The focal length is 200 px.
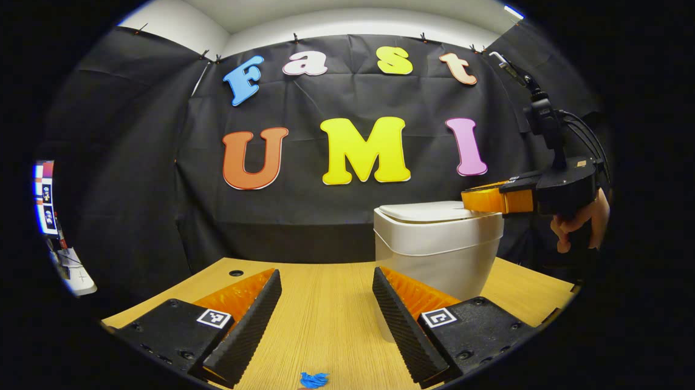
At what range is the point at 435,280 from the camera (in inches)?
7.90

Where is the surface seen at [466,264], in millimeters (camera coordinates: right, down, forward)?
(153, 100, 200)

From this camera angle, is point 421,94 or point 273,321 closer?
point 273,321

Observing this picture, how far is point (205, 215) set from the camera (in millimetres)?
639

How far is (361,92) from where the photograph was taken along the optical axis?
71.5 cm

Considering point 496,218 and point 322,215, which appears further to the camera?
point 322,215

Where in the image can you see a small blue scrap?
(314, 379)

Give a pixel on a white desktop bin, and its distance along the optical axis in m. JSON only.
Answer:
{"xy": [438, 253], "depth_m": 0.198}

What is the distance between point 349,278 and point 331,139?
1.834ft

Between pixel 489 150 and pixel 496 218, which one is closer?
pixel 496 218

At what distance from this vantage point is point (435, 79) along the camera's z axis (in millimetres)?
710

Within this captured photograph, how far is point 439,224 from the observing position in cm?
19.7

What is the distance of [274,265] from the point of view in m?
0.62

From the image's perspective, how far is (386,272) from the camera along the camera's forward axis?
14.1cm

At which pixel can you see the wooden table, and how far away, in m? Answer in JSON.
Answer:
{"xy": [328, 325], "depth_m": 0.307}

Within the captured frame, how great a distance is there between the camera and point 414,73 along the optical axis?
0.72 m

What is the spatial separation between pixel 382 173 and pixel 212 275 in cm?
71.9

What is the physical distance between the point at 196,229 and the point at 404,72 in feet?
4.06

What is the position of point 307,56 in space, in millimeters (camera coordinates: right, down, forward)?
(-173, -761, 692)

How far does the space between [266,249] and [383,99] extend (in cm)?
84.2
